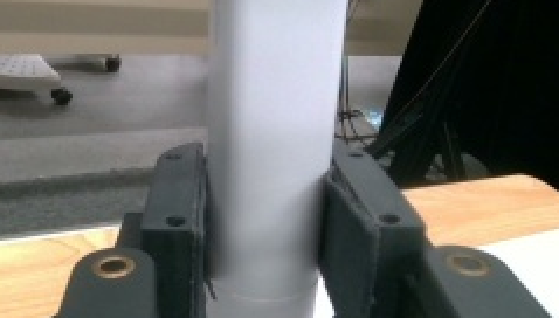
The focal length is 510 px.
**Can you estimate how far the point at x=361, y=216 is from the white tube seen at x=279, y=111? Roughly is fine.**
2 cm

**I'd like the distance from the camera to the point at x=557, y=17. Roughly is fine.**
136 cm

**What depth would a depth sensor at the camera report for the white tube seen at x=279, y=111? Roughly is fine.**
9 cm

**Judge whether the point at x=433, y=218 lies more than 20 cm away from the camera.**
Yes

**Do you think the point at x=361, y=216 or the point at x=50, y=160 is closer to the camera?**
The point at x=361, y=216

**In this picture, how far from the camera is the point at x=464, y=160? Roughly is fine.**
156 cm

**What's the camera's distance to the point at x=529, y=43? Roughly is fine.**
142 cm

